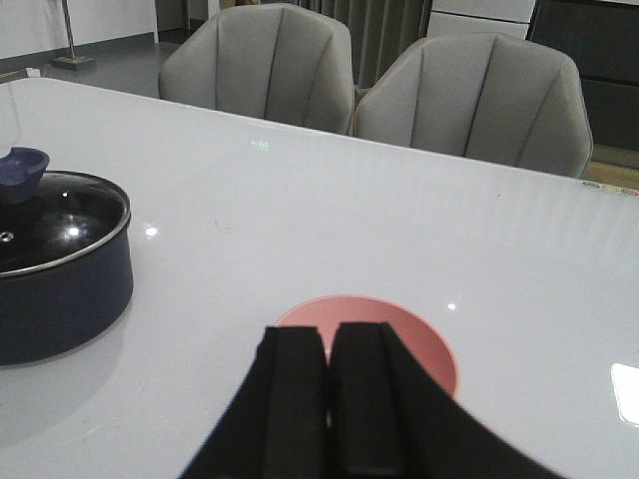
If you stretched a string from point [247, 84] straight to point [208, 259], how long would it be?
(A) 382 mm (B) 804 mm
(B) 804 mm
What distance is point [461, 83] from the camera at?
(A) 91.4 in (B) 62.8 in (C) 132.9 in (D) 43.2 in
(D) 43.2 in
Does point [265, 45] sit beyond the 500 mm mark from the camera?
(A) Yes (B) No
(A) Yes
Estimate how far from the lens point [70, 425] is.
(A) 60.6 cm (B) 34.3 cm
(B) 34.3 cm
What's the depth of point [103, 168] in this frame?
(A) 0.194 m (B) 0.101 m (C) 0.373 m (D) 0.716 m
(D) 0.716 m
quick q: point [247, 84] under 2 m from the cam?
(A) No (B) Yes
(B) Yes
